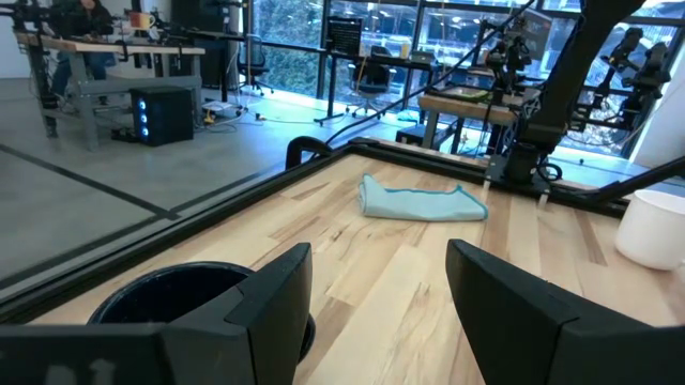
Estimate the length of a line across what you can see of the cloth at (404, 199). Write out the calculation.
Actual size ≈ 20.9 cm
Opposite edges: (359, 194), (487, 210)
Apparent size = sqrt((487 - 359)^2 + (210 - 194)^2) = 129 px
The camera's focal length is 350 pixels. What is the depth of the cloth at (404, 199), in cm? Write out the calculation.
Distance = focal length * actual size / apparent size = 350 * 20.9 / 129 = 56.7 cm
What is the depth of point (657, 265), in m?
0.48
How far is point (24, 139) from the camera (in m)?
2.79
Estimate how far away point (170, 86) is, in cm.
313.7
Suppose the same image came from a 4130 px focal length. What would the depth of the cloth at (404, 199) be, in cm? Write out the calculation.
Distance = focal length * actual size / apparent size = 4130 * 20.9 / 129 = 669.1 cm
